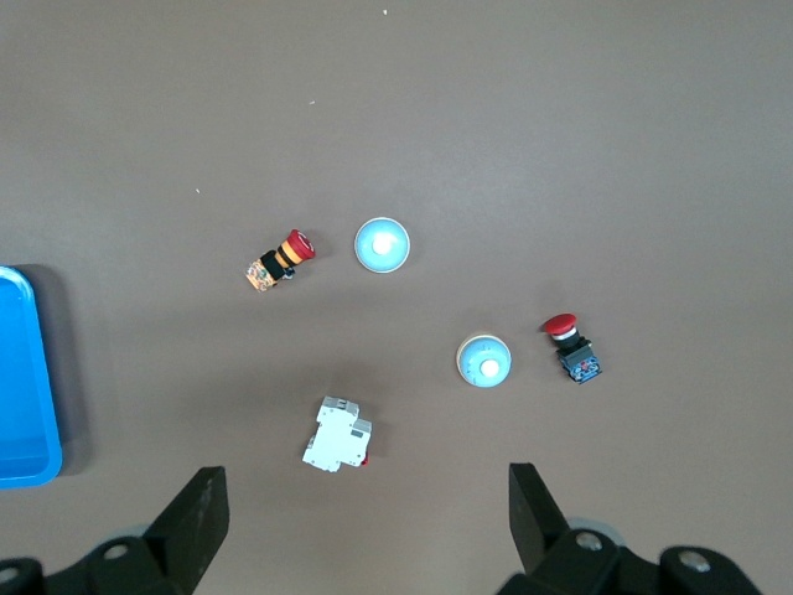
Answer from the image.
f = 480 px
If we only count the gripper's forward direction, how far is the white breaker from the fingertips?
roughly 14.9 inches
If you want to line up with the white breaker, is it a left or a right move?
left
